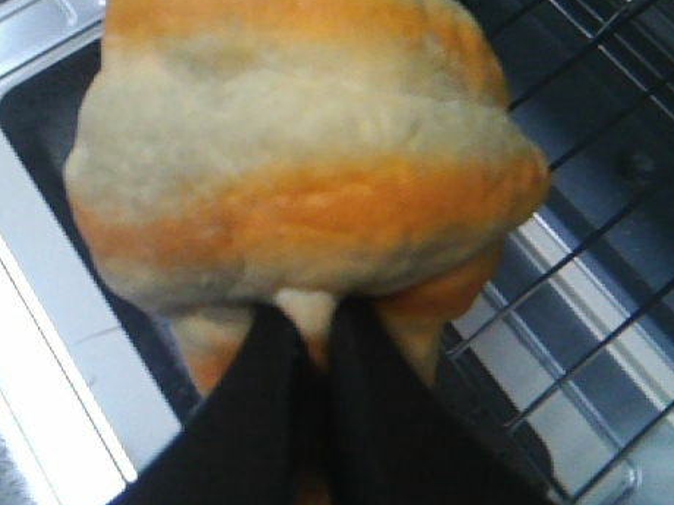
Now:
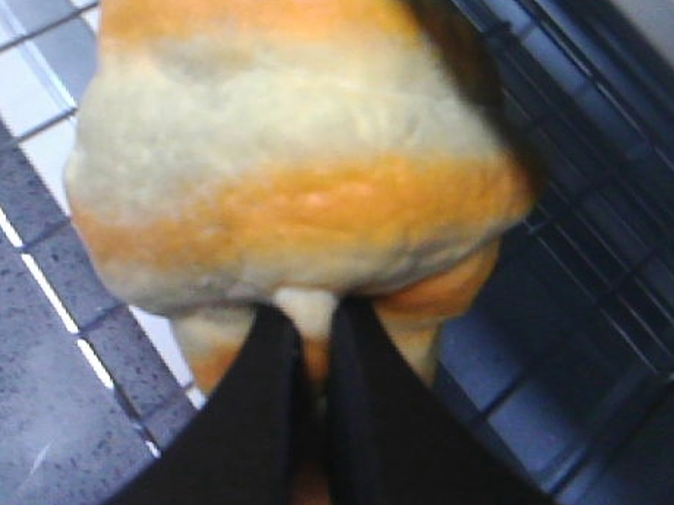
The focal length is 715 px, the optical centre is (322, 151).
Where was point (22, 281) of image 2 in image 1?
hidden
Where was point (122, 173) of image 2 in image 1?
moved
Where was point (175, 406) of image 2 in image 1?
hidden
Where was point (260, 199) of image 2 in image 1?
moved
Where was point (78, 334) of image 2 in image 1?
hidden
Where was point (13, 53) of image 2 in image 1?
hidden
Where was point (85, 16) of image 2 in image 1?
hidden
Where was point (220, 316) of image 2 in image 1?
moved
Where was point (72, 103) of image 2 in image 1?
hidden
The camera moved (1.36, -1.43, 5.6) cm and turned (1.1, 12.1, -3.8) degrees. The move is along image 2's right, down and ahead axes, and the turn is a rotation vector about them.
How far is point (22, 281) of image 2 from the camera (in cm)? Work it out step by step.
Same point in image 1: hidden, so can't triangulate
Depth by eye ≈ 22.6 cm
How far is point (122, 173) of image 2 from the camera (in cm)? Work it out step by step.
Same point in image 1: it moved, so can't triangulate
Depth by eye ≈ 10.9 cm
